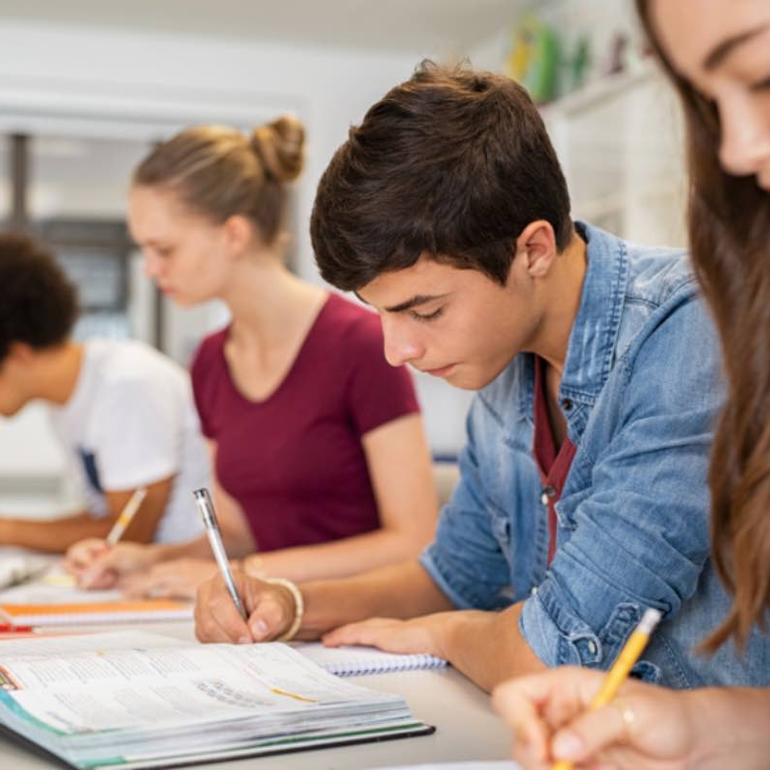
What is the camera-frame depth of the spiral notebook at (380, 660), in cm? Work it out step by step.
Edge pixels: (302, 654), (447, 665)
Physical span across the line of sight: about 15.1 cm
Apparent span = sqrt((447 - 302)^2 + (665 - 654)^2) = 145 px
Focal length: about 1240 px
Depth = focal length * physical span / apparent span = 1240 * 15.1 / 145 = 129.1 cm
